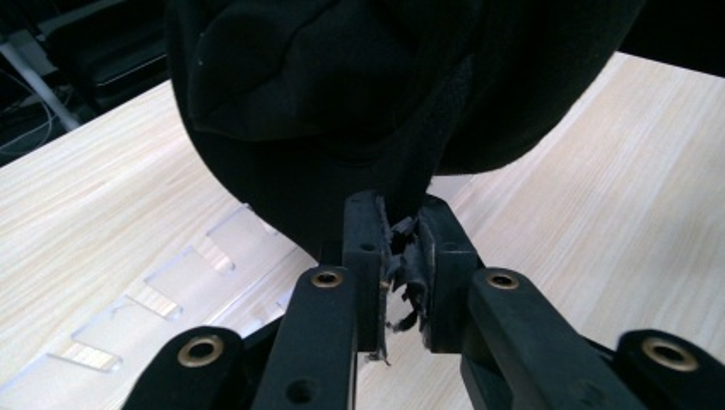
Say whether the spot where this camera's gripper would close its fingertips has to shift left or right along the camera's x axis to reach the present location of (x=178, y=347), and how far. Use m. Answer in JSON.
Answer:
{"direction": "left", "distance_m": 0.039}

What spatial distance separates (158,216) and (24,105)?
5.599ft

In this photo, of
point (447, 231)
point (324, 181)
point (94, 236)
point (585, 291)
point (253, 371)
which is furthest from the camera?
point (94, 236)

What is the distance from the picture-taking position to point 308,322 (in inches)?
2.45

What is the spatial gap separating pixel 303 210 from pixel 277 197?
0.059ft

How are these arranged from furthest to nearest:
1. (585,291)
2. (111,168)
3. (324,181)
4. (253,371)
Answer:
(111,168) → (585,291) → (324,181) → (253,371)

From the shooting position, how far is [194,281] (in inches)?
8.54

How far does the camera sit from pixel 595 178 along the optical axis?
298mm

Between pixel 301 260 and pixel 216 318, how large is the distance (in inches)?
2.66

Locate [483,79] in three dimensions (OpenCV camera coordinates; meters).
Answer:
(0.032, -0.033, 0.097)

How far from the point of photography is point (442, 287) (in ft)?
0.266

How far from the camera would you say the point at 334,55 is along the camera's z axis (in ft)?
0.392

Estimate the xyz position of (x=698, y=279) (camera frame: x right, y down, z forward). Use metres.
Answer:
(0.217, 0.048, 0.238)

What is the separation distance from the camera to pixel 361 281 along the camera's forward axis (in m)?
0.081

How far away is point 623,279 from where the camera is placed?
0.796ft

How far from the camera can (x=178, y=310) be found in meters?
0.221

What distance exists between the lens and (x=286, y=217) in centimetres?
19.4

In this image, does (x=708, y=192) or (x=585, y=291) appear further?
(x=708, y=192)

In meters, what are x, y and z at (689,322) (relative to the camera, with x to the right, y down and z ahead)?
(0.197, 0.070, 0.222)

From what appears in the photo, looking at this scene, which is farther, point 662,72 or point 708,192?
point 662,72

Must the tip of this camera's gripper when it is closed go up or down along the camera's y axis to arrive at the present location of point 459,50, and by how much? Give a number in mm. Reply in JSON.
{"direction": "up", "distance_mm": 47}

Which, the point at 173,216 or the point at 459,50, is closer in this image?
the point at 459,50

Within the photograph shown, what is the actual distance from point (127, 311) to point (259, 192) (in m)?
0.093

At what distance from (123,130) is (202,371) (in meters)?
0.435

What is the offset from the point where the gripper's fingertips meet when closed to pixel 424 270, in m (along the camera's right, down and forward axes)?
(0.005, 0.008, -0.025)

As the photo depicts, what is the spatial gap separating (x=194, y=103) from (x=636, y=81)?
421mm

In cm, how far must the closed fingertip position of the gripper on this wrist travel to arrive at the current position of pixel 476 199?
20.1
